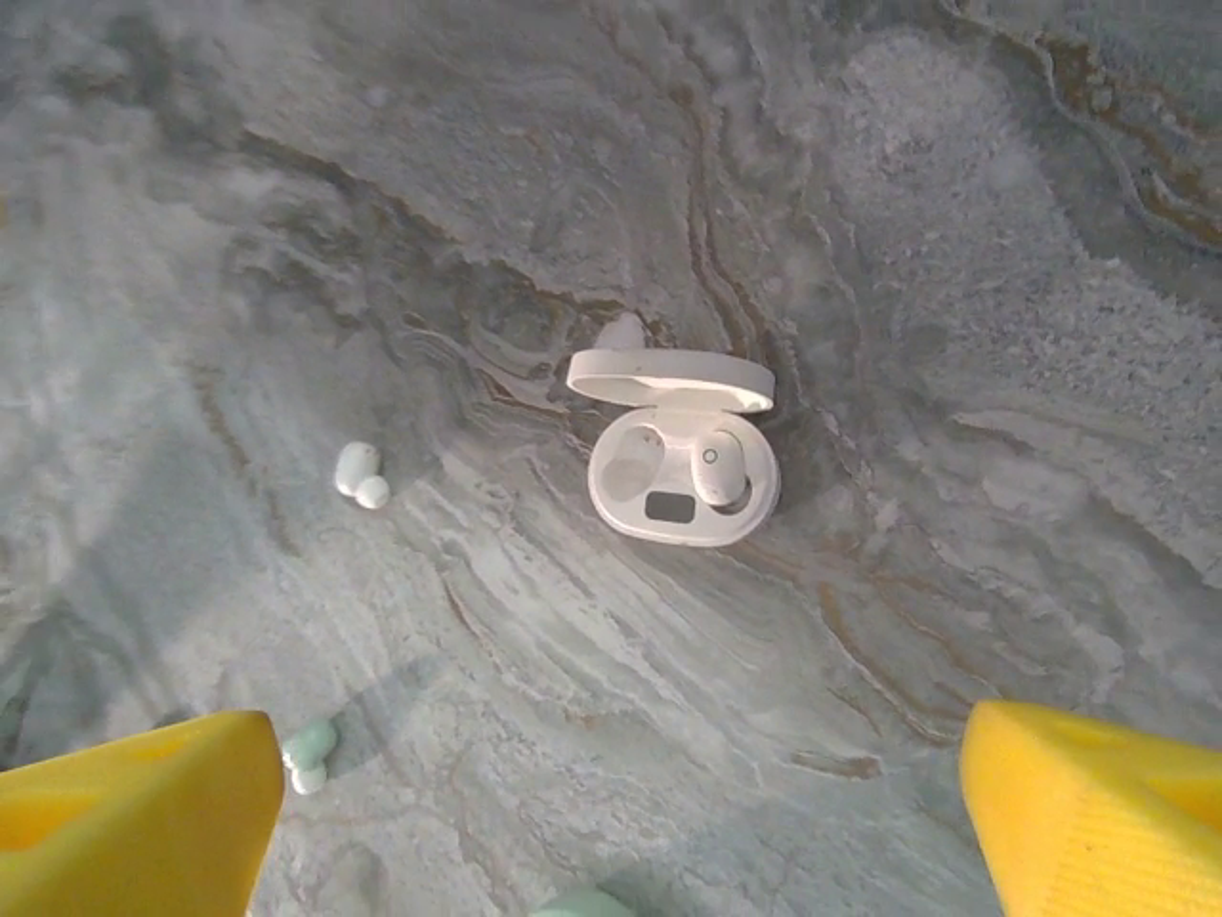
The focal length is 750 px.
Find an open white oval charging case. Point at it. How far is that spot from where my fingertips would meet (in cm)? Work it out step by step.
Where the fingertips would meet: pixel (621, 741), depth ≈ 9.3 cm
Open white oval charging case: pixel (673, 528), depth ≈ 22.1 cm
Ahead = object depth − fingertip depth = 22.1 − 9.3 = 12.8 cm
Right of the fingertips ≈ 1.7 cm
Down from the fingertips ≈ -1.5 cm
Distance = √(ahead² + right² + down²) = √(12.8² + 1.7² + (-1.5)²) = 13.0 cm
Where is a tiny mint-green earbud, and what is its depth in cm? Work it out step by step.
Position in the image: (308, 751)
Edge pixels: (310, 723), (310, 793)
Apparent span = 793 − 723 = 70 px
True span ≈ 2.6 cm
Depth = focal length × true span / apparent span = 750 × 2.6 / 70 = 27.9 cm
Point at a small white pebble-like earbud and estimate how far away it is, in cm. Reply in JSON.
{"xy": [359, 472], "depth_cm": 28.6}
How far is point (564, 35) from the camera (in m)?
0.29
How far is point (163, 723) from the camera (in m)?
0.33
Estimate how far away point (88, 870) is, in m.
0.06
